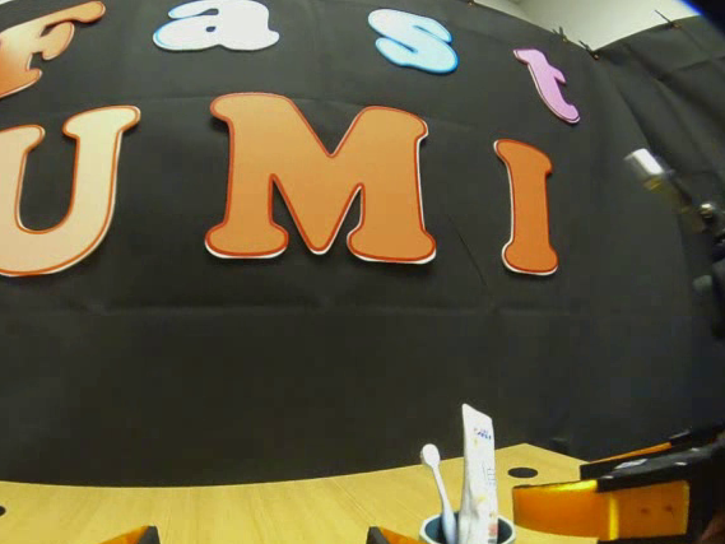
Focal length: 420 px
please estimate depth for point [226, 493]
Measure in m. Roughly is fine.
around 0.52 m
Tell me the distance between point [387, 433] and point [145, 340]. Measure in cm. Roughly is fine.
around 45 cm
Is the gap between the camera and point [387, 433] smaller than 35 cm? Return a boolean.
false
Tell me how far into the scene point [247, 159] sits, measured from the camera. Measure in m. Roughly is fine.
around 0.62 m
